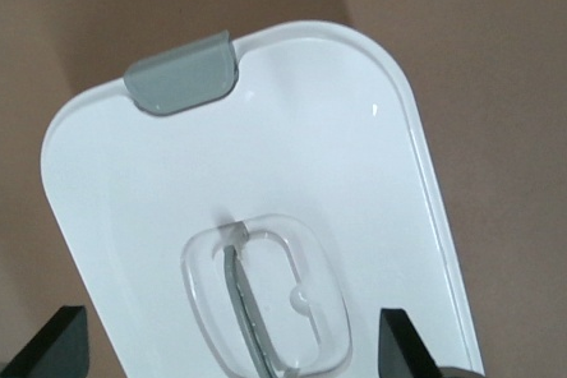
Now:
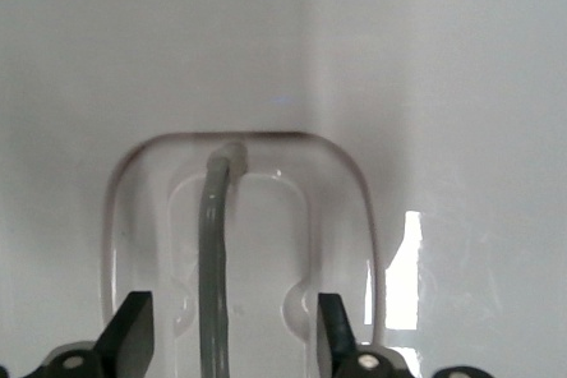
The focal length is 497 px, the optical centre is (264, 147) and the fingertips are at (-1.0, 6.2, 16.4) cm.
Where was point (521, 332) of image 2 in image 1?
[419, 285]
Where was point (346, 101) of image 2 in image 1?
[288, 193]
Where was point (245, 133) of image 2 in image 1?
[243, 220]
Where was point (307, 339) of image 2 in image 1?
[308, 315]
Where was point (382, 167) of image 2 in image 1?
[318, 221]
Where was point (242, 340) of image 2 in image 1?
[273, 323]
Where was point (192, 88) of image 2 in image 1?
[208, 206]
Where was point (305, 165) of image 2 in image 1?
[280, 227]
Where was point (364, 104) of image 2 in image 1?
[297, 193]
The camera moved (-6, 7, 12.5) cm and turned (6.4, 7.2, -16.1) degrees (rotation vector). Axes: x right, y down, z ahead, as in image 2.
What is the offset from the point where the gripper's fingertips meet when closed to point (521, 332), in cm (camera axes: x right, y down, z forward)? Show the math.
Match in image 1: (419, 285)
Lens distortion: small
Corrected for the turn = (419, 285) rotated by (-6.4, -7.2, 16.1) degrees = (306, 372)
Shift in x = 306 - 521 = -215 px
Pixels from centre = 306 - 264 = 42 px
Depth = (focal length * move right - pixels from centre * move ahead) / shift = (497 * (-6) - 42 * 12.5) / (-215) = (-2982 - 525) / (-215) = -3507 / (-215) = 16.3 cm
Right of the camera ~ 8.5 cm
Down from the camera ~ 6.2 cm
Offset = (right, down, depth) - fingertips = (8.5, 6.2, 16.3) - (-1.0, 6.2, 16.4) = (9.5, 0.0, -0.1) cm
Between the fingers? no
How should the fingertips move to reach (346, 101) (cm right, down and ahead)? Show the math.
Match in image 1: (288, 193)
Lens distortion: small
Corrected for the turn = (288, 193) rotated by (-6.4, -7.2, 16.1) degrees = (204, 246)
Shift in y = 246 - 101 = 145 px
Pixels from centre = 246 - 147 = 99 px
Depth = (focal length * move down - pixels from centre * move ahead) / shift = (497 * 7 - 99 * 12.5) / 145 = (3479 - 1237.5) / 145 = 2241.5 / 145 = 15.5 cm
Right of the camera = (x - centre x) * depth / focal length = (346 - 264) * 15.5 / 497 = 2.6 cm
Down from the camera = (y - centre y) * depth / focal length = (101 - 147) * 15.5 / 497 = -1.4 cm
Offset = (right, down, depth) - fingertips = (2.6, -1.4, 15.5) - (-1.0, 6.2, 16.4) = (3.6, -7.6, -0.9) cm
Between the fingers? no
